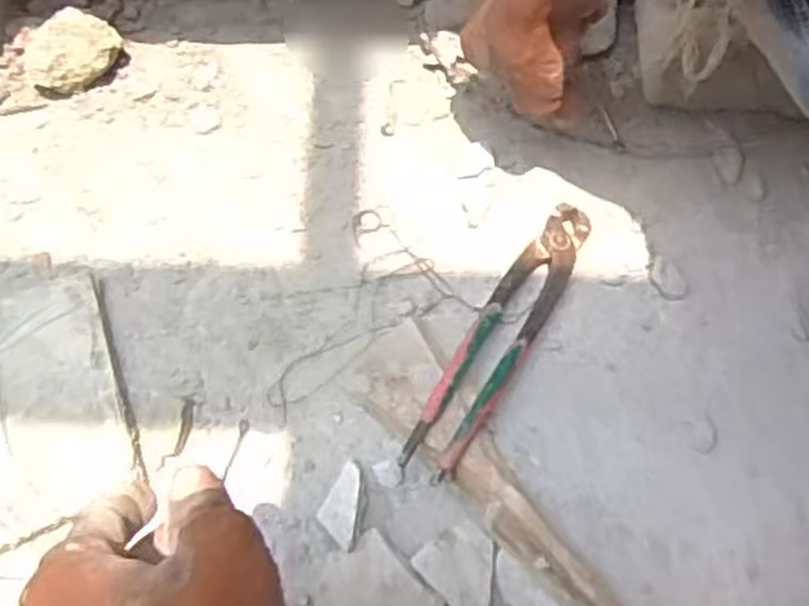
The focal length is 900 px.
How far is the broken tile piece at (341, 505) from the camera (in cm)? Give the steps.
Endpoints: (351, 459), (340, 549)
Physical size ≈ 5.5 cm
Size in the image = √((351 - 340)² + (549 - 459)²) = 91 px
Depth = focal length · physical size / size in the image = 900 · 5.5 / 91 = 54.4 cm
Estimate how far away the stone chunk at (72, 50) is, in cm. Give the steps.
Endpoints: (30, 84), (107, 21)
Physical size ≈ 7.5 cm
Size in the image = √((107 - 30)² + (84 - 21)²) = 99 px
Depth = focal length · physical size / size in the image = 900 · 7.5 / 99 = 68.2 cm
